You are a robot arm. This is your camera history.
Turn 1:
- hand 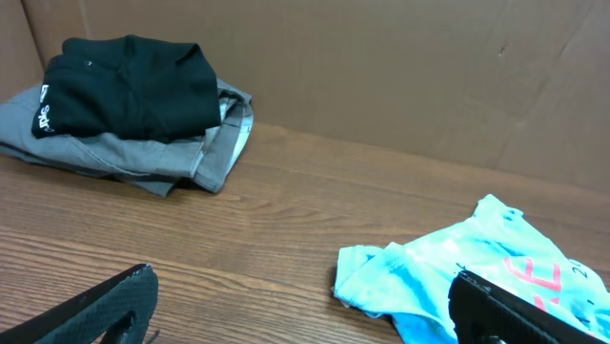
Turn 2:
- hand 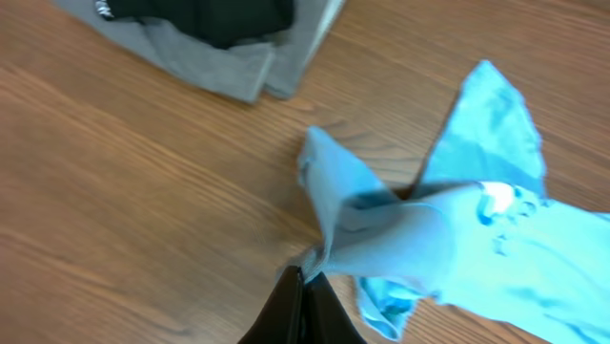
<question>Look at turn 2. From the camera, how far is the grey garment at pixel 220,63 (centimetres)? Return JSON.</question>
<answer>{"result_cm": 30.3}</answer>
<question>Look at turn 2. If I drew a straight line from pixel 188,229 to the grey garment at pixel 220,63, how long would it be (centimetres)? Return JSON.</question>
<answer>{"result_cm": 18.3}</answer>
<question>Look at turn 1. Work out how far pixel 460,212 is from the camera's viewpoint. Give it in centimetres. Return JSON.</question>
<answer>{"result_cm": 46.3}</answer>
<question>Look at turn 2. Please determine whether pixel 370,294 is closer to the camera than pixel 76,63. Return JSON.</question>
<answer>{"result": true}</answer>
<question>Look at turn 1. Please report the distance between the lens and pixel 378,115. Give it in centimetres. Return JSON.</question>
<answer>{"result_cm": 59.0}</answer>
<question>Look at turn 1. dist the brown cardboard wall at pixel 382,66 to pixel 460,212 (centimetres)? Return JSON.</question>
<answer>{"result_cm": 27.6}</answer>
